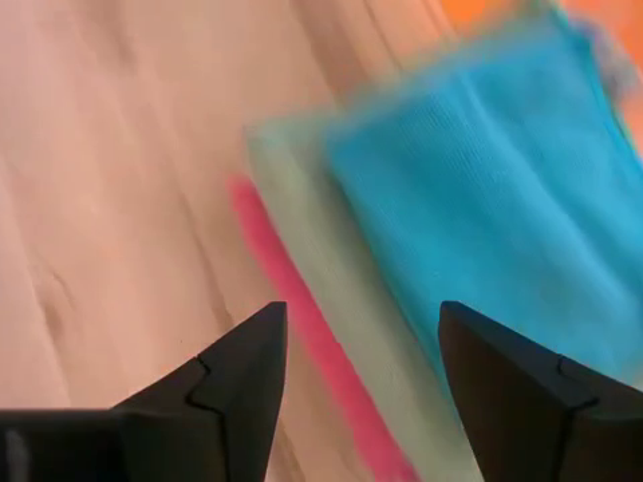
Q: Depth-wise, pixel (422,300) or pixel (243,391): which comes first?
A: pixel (243,391)
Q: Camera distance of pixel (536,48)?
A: 207 mm
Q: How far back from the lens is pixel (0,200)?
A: 253 mm
